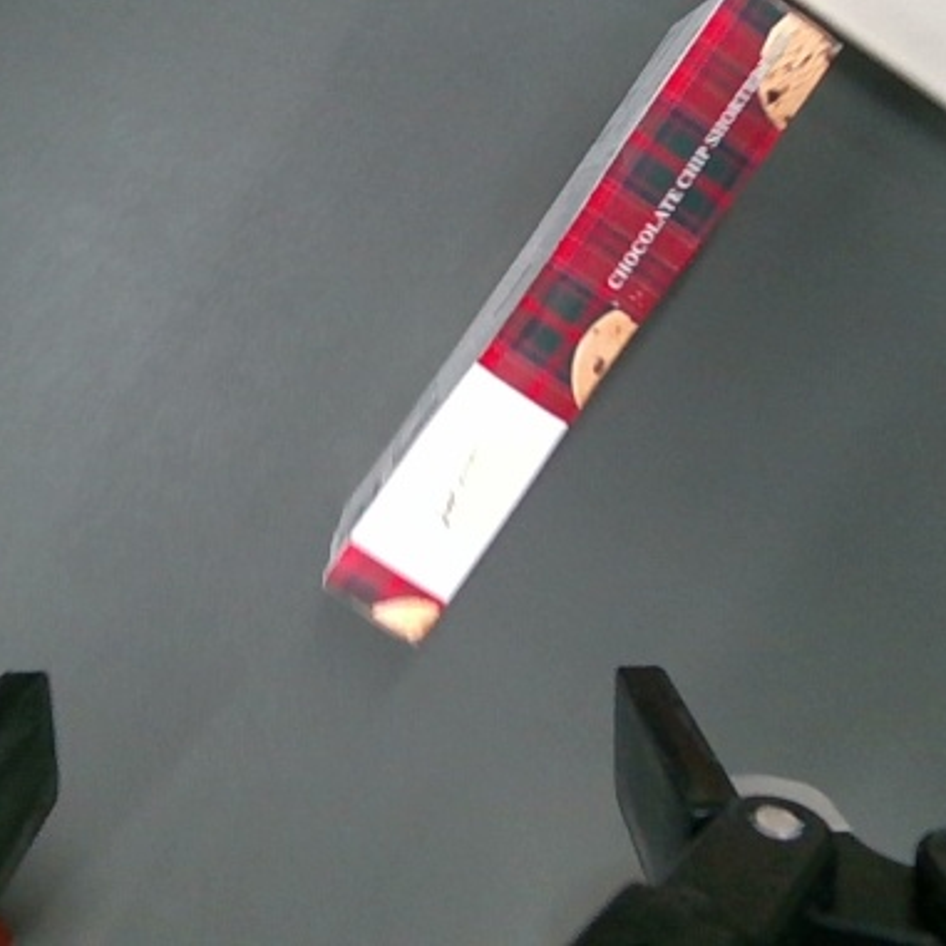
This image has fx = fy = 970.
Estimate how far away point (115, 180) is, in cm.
39.6
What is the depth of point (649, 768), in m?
0.124
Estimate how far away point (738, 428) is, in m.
0.413
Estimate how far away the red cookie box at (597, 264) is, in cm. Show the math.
Actual size: about 23.7 cm
Edge pixels: (356, 605), (782, 4)
Size in the image = sqrt((782 - 356)^2 + (605 - 4)^2) = 737 px
Distance from the camera = focal length * actual size / size in the image = 970 * 23.7 / 737 = 31.2 cm
